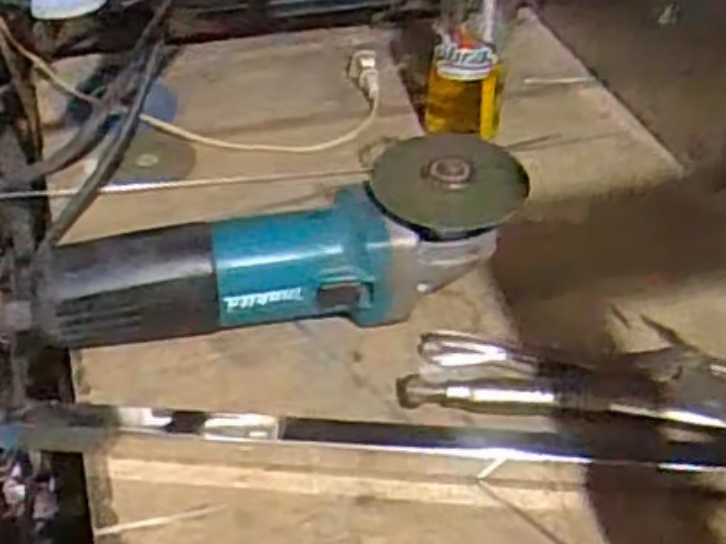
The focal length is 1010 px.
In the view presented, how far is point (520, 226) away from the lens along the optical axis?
717mm

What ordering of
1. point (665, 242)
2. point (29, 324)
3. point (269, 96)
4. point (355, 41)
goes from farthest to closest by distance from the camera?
point (355, 41) → point (269, 96) → point (665, 242) → point (29, 324)

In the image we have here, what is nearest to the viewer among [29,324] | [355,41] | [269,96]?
[29,324]

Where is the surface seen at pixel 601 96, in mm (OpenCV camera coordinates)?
(198, -146, 856)

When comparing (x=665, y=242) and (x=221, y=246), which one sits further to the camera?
(x=665, y=242)

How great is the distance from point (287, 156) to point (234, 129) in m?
0.053

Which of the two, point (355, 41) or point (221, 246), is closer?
point (221, 246)

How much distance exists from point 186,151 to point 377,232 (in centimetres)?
22.3

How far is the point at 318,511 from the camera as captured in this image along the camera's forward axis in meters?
0.516

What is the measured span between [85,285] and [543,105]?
17.23 inches

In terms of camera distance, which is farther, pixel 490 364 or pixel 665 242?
pixel 665 242

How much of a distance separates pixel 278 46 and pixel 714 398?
50.3 centimetres

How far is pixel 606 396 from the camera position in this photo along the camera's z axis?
577 millimetres

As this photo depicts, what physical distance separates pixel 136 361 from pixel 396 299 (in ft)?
0.514

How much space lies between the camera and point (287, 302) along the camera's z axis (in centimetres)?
59.0

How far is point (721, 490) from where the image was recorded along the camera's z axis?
1.754ft

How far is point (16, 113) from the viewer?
38.87 inches

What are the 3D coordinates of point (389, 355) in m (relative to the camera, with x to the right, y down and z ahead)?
(0.016, 0.050, 0.608)

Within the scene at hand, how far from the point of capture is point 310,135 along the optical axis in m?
0.780

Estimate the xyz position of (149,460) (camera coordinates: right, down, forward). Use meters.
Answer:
(-0.113, 0.099, 0.528)

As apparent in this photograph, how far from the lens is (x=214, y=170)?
0.729 meters

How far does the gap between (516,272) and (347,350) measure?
0.145 m

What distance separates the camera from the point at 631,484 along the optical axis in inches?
21.01
